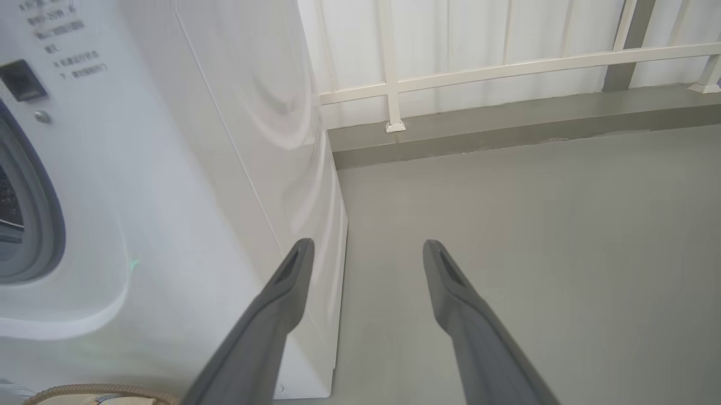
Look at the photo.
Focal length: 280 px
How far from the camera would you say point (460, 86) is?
Estimated at 114.0 cm.
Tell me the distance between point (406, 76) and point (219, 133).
Around 105.6 cm.
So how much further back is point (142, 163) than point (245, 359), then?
Looks like 11.6 cm.
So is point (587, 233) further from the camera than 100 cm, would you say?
no
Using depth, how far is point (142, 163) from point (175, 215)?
About 4.2 cm.
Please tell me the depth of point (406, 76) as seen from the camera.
Roughly 108.5 cm from the viewpoint.
